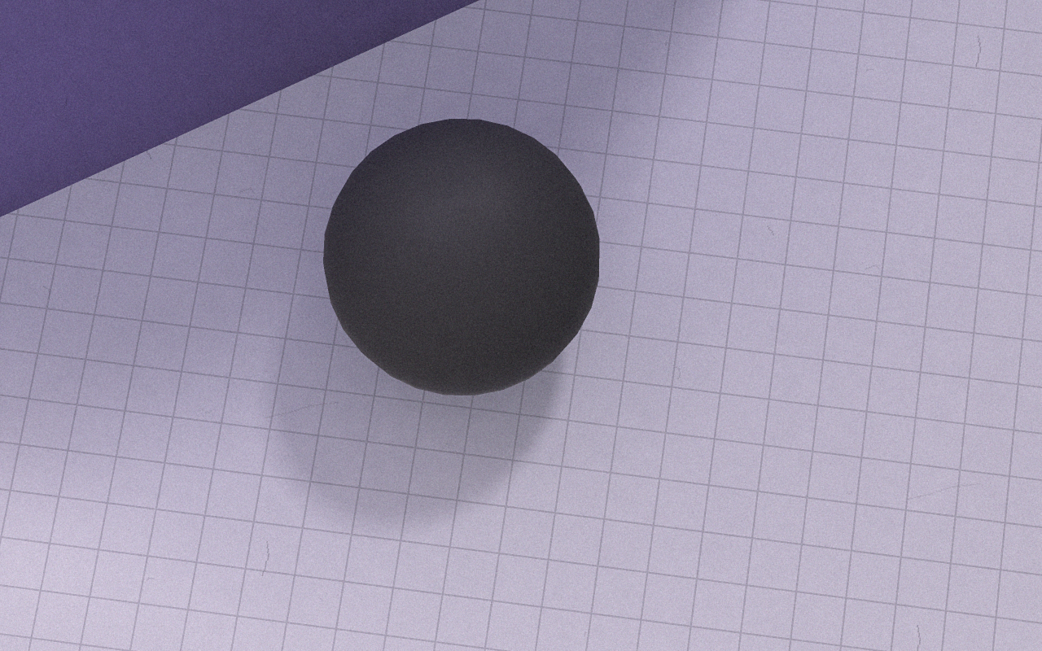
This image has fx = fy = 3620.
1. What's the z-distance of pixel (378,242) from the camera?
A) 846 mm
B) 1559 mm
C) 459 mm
A) 846 mm
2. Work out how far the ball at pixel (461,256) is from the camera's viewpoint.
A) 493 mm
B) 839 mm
B) 839 mm
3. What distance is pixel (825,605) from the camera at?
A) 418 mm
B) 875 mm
B) 875 mm
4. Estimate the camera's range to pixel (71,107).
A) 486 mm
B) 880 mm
B) 880 mm
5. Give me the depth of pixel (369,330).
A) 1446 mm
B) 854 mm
B) 854 mm
